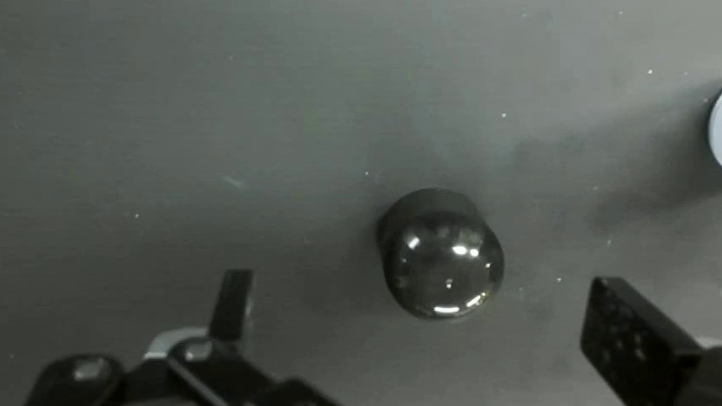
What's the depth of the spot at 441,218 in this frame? 27.0 cm
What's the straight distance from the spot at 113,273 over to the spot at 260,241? 7.8 cm
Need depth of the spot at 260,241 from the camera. 30.5 cm
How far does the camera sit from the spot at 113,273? 30.6 cm
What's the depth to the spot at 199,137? 28.9 cm
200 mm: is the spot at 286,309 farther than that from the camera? Yes
